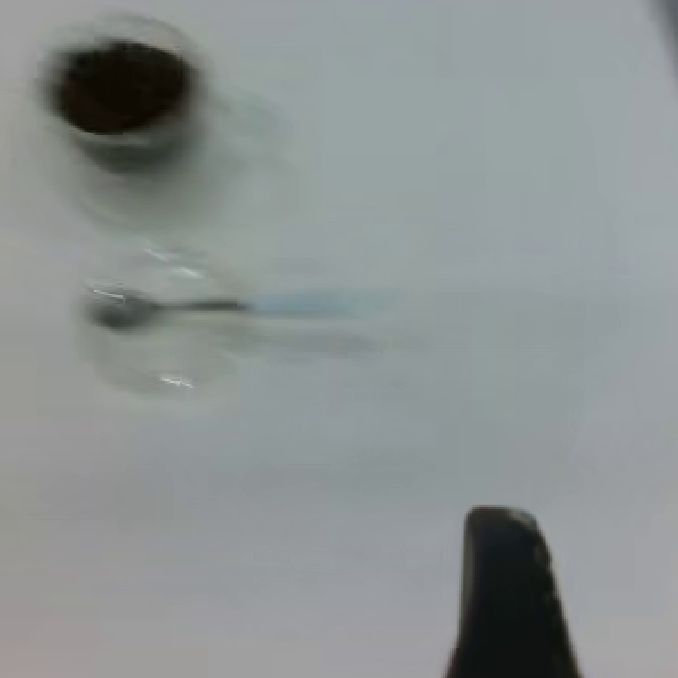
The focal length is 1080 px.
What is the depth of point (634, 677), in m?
0.35
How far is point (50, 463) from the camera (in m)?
0.40
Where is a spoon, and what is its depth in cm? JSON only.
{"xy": [118, 308], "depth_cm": 42.9}
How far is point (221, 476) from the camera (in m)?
0.39
